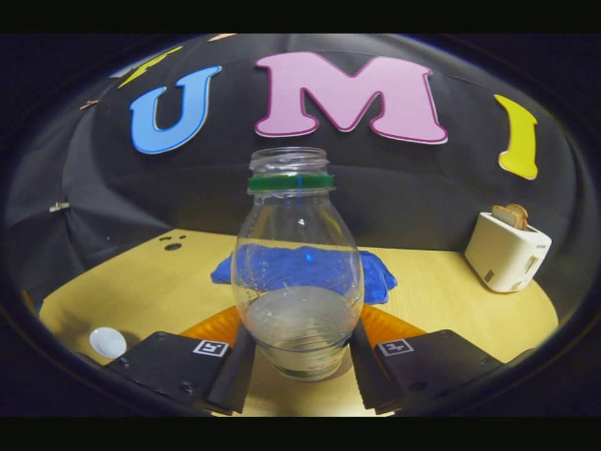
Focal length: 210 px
The distance from the surface at column 185, row 230 to the surface at column 336, row 286 is 727 mm.
The z-distance from the camera to the surface at column 336, row 286 is 85 mm.
The distance from the surface at column 422, row 159 to the surface at column 273, row 207 is 452 mm.
The surface at column 422, row 159 sits 390 mm from the camera.
As for the surface at column 165, row 355 and the surface at column 178, row 299, the farther away is the surface at column 178, row 299.
